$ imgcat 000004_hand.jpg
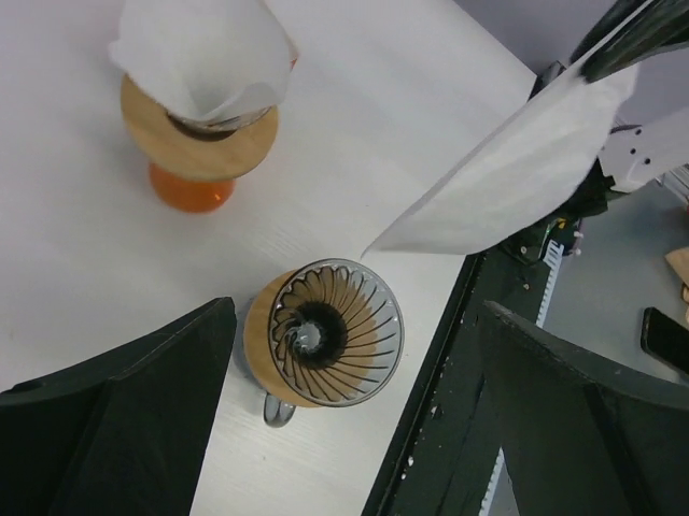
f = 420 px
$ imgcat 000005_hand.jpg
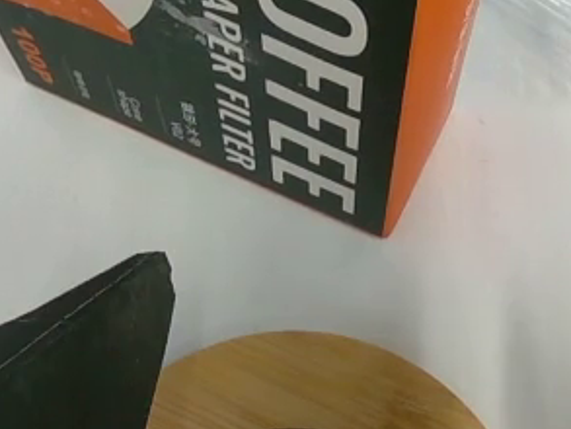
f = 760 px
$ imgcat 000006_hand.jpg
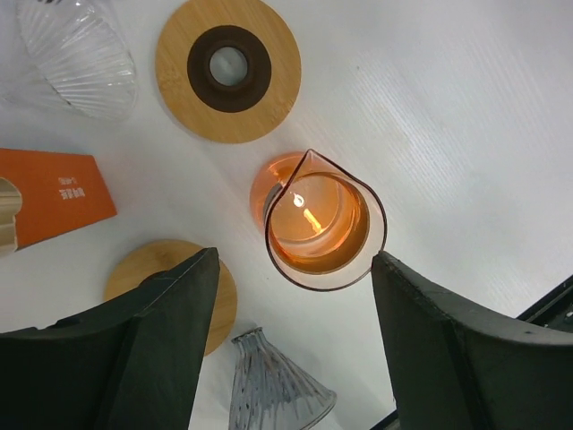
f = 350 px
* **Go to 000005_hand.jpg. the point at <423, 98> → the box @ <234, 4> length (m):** 0.049
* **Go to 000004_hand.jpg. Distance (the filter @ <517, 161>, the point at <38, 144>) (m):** 0.450
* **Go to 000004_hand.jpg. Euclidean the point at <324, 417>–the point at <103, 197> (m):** 0.323
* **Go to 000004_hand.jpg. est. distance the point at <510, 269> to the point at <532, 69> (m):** 0.430
